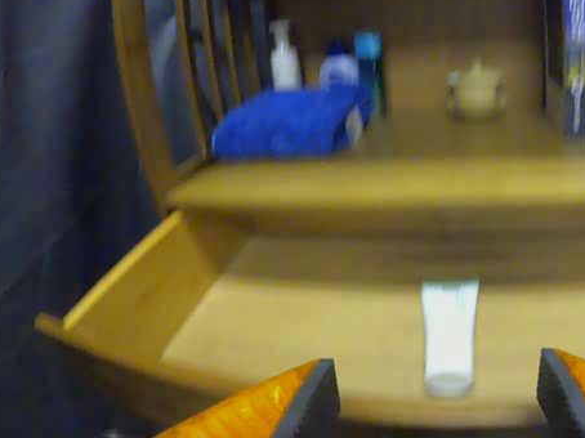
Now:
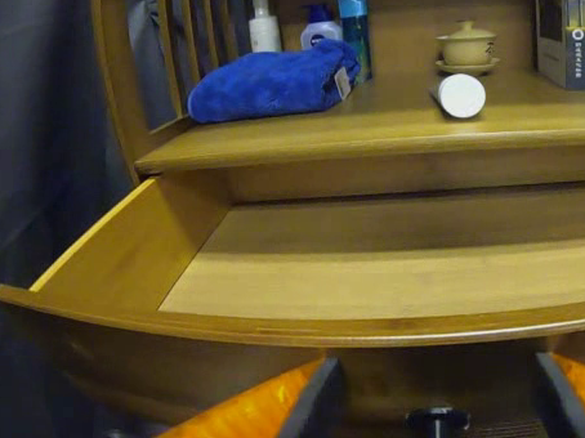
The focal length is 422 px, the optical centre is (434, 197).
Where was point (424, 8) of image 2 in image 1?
[438, 42]
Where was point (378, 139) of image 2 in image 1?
[385, 196]
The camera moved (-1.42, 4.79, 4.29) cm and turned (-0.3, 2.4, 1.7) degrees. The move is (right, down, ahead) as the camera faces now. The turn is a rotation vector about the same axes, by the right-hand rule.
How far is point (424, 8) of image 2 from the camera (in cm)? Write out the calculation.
In image 1: (438, 42)
Lens distortion: too large to triangulate
Estimated depth ≈ 59.4 cm
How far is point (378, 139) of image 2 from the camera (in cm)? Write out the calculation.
In image 1: (385, 196)
Lens distortion: too large to triangulate
Estimated depth ≈ 30.9 cm
